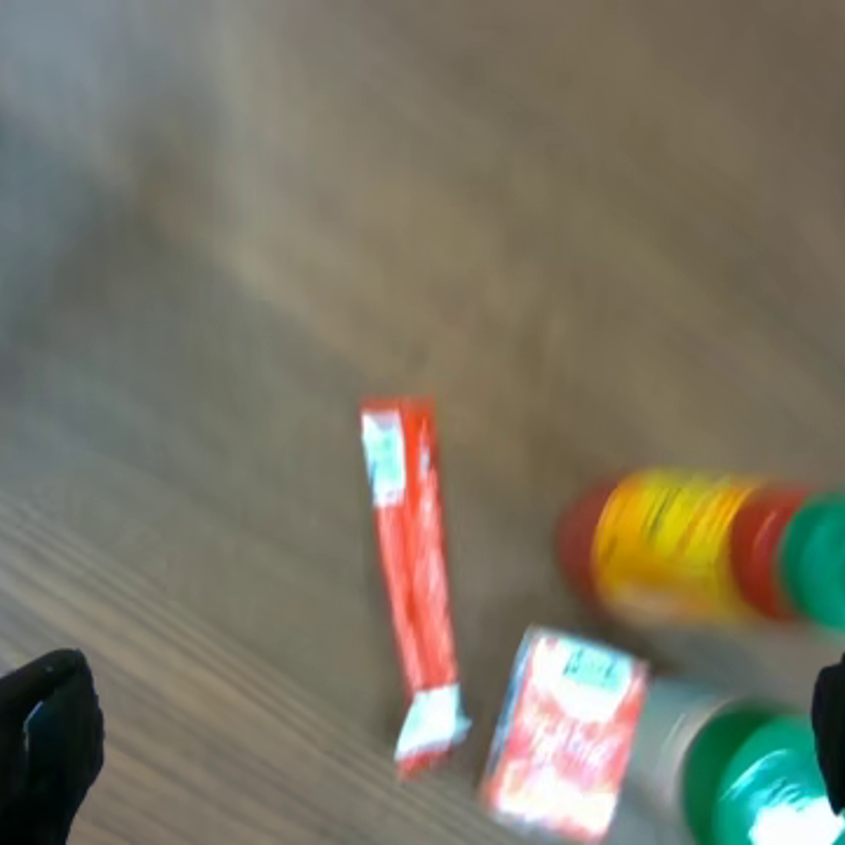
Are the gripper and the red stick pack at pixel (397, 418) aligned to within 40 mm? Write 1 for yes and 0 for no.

0

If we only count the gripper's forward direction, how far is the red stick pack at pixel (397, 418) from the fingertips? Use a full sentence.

Looking down the gripper's axis, the fingertips are behind the red stick pack at pixel (397, 418) by 22.5 cm.

